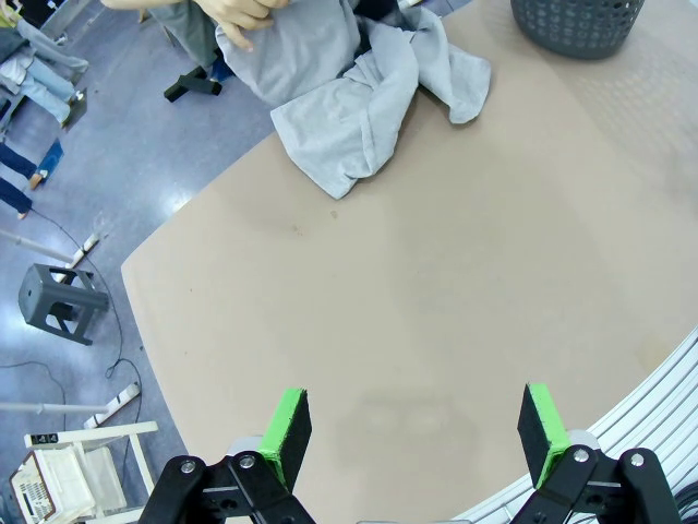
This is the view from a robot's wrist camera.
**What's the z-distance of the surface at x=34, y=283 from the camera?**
149.4 cm

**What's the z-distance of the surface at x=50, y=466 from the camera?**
101.5 cm

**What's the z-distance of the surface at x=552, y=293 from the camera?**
40.8 cm

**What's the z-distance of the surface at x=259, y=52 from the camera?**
46.8 cm

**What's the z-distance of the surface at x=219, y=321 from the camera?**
53.6 cm

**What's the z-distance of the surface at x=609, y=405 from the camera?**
35.7 cm

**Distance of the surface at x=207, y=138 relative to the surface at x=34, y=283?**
115.9 cm

